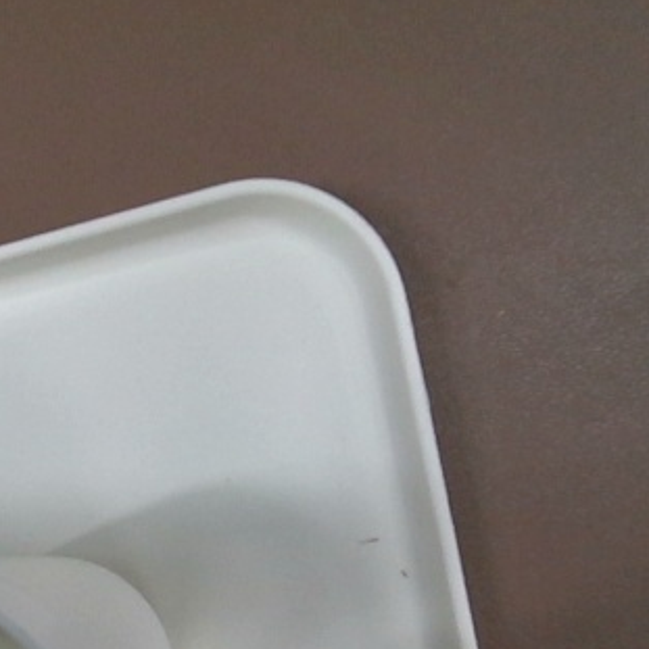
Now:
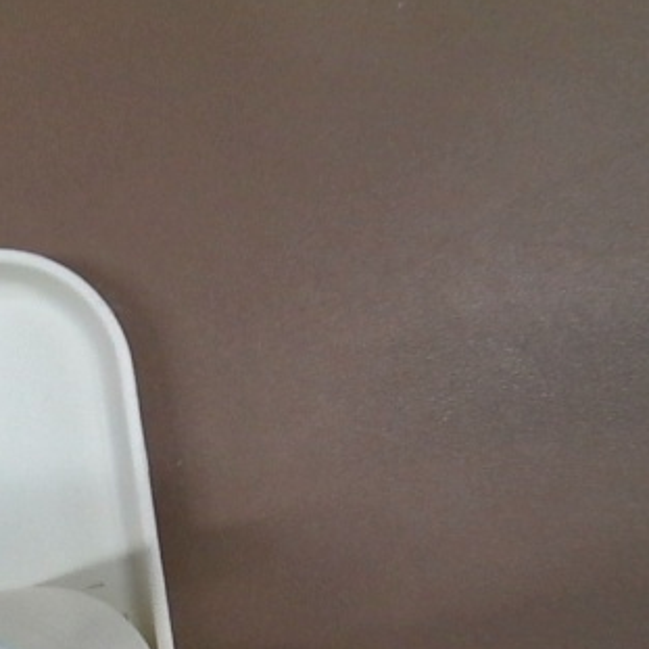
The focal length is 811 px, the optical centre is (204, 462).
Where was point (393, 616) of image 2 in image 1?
out of view
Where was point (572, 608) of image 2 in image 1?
out of view
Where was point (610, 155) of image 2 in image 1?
out of view
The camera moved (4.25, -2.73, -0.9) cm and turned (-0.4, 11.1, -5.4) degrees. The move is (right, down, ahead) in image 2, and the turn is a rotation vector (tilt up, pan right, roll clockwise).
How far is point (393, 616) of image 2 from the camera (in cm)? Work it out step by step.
Same point in image 1: out of view, so can't triangulate
Estimated depth ≈ 20.3 cm
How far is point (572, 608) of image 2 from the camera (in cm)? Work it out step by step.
Same point in image 1: out of view, so can't triangulate
Estimated depth ≈ 20.3 cm
